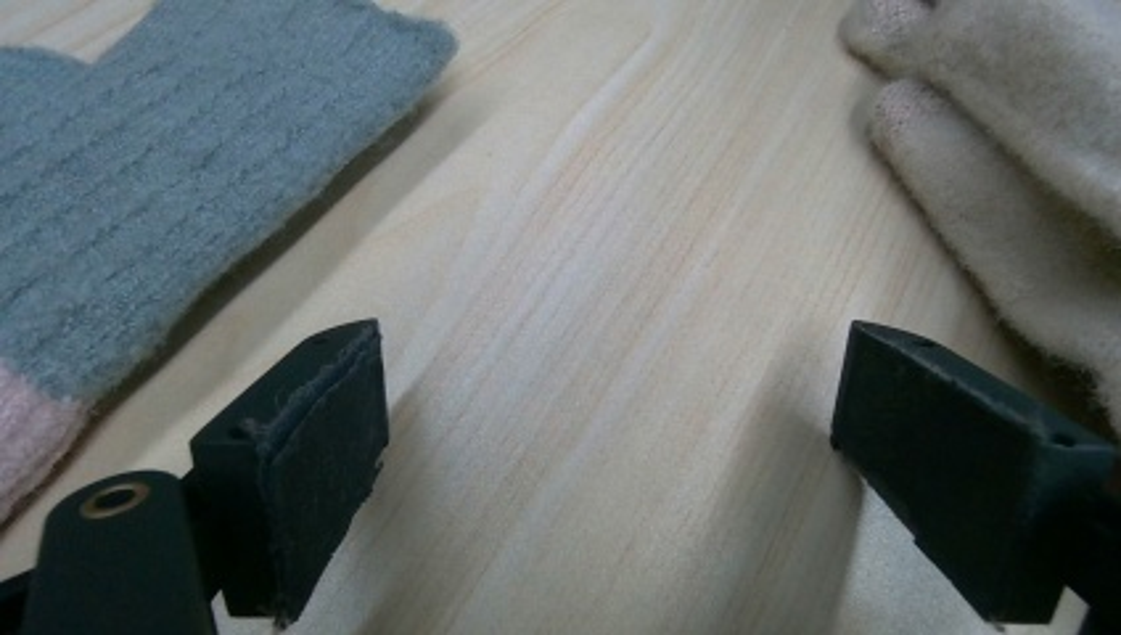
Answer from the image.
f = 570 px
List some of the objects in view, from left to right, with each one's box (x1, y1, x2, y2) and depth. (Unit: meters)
blue knitted sock: [0, 0, 455, 521]; 0.113 m
beige fabric glove: [841, 0, 1121, 429]; 0.116 m

